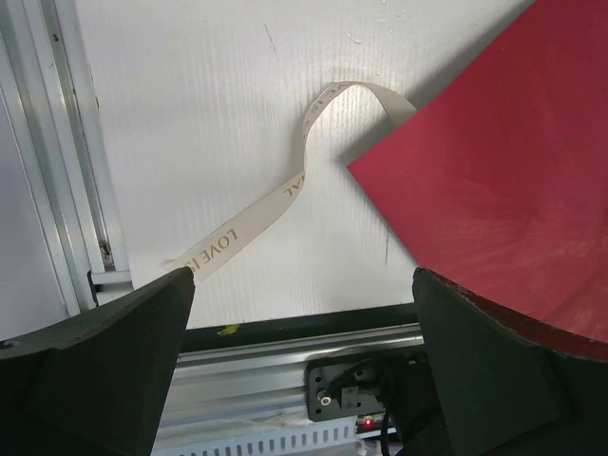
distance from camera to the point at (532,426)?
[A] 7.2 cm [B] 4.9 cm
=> A
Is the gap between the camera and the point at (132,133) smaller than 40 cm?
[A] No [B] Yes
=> B
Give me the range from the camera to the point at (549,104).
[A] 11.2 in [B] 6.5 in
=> A
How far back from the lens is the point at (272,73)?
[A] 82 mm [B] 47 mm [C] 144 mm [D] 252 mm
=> D
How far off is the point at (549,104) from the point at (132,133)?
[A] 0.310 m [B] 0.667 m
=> A
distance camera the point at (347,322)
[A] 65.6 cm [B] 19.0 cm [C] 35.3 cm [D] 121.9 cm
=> C
